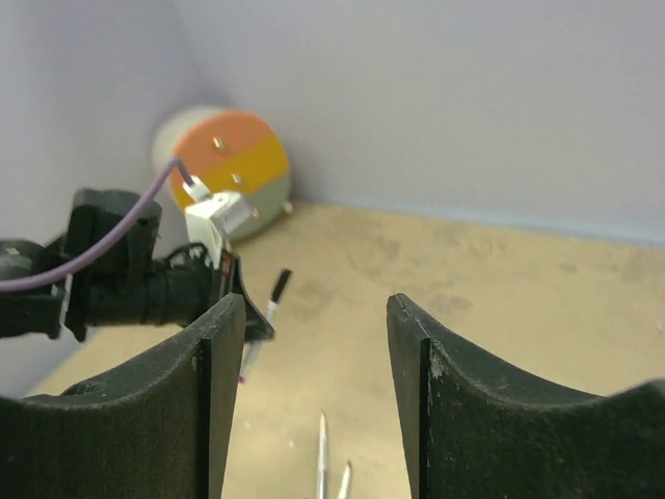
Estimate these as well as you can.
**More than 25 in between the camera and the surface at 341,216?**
yes

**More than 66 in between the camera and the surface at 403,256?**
no

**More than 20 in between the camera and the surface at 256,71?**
yes

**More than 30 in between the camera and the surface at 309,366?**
no

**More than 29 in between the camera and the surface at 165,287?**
no

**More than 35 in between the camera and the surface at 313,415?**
no

